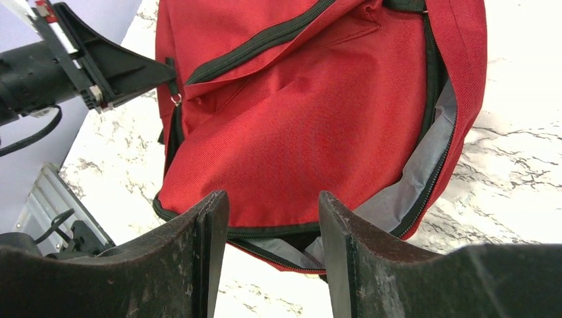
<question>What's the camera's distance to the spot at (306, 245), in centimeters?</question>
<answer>About 24.9 cm</answer>
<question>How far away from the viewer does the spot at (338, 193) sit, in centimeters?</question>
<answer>About 25.0 cm</answer>
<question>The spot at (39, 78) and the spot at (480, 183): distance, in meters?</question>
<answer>About 0.400 m</answer>
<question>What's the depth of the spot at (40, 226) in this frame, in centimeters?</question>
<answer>About 54.5 cm</answer>
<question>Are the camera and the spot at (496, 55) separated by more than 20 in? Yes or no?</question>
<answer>No</answer>
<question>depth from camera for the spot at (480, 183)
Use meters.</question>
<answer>About 0.237 m</answer>
